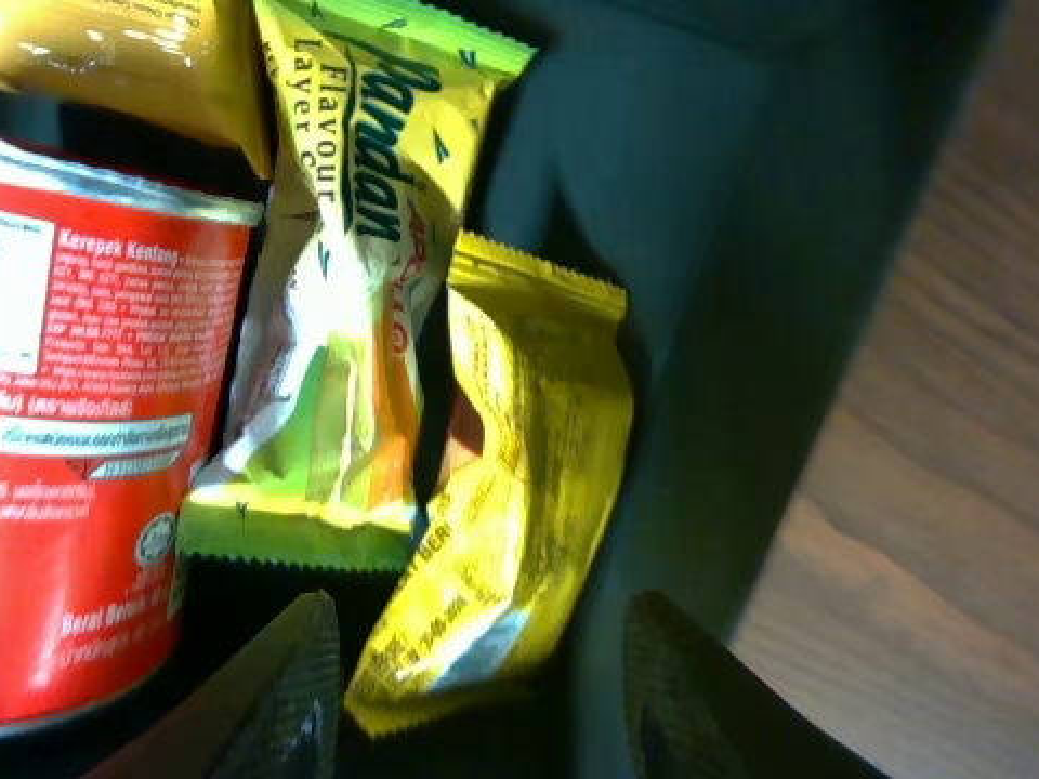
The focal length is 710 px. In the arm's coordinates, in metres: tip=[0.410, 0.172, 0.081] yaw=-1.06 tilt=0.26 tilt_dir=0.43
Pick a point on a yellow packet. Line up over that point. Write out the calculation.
Yellow packet: pixel (475, 615)
Where the gripper would land: (467, 518)
Error right in the image ≈ 0.001 m
Error up in the image ≈ -0.020 m
Image right, in the arm's axes = (cos(yaw), sin(yaw)) = (cos(-1.06), sin(-1.06)) = (0.489, -0.872)
Image up, in the arm's axes = (-sin(yaw), cos(yaw)) = (0.872, 0.489)
Move = error right × image right + error up × image up = 0.001 × (0.489, -0.872) + (-0.020) × (0.872, 0.489) = (-0.017, -0.011) m
Target = tip + move = (0.410, 0.172) + (-0.017, -0.011) = (0.393, 0.161) m
Length of the move = √((-0.017)² + (-0.011)²) = 0.02025 m
Already lined up (within 0.02 m)? 0.02025 ≥ 0.02, so no
